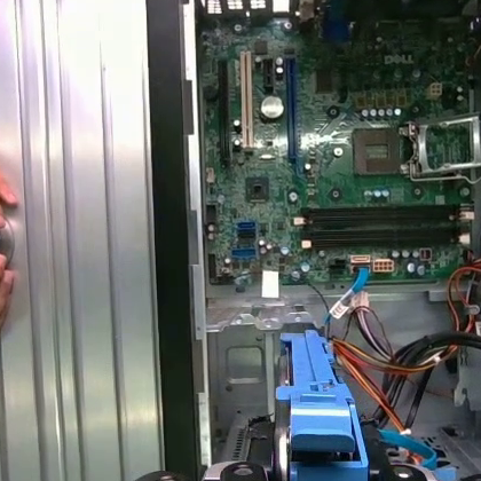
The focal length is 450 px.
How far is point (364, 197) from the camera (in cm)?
41.7
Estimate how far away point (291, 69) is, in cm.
41.1
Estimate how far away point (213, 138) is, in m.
0.416
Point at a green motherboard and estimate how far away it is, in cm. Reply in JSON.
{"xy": [309, 197], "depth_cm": 41.7}
